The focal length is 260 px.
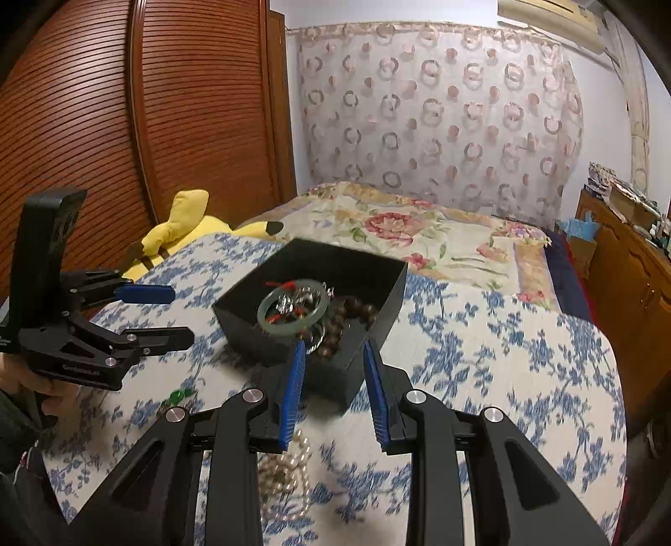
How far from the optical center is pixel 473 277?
75.4cm

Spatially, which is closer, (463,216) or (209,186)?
(209,186)

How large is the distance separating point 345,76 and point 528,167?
61.72 inches

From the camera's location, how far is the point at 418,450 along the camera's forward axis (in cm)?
5.7

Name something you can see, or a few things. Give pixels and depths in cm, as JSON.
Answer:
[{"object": "black box", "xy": [383, 307], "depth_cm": 18.5}]

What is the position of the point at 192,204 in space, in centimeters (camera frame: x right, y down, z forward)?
(-38.7, -21.6, 60.6)

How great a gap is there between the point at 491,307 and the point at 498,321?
2.0cm

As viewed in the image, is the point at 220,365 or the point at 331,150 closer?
the point at 220,365

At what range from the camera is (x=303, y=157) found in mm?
2151

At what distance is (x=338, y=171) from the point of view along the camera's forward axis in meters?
2.109

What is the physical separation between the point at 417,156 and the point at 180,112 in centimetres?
165.6

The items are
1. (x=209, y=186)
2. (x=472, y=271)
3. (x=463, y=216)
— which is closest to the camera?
(x=472, y=271)

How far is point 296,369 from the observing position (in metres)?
0.095

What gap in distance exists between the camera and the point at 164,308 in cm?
28.6

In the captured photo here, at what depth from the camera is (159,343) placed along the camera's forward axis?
5.45 inches

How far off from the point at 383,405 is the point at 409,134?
2057 millimetres

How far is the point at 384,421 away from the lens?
2.81 inches

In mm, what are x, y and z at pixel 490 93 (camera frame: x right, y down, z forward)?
(1105, -1343, 1193)
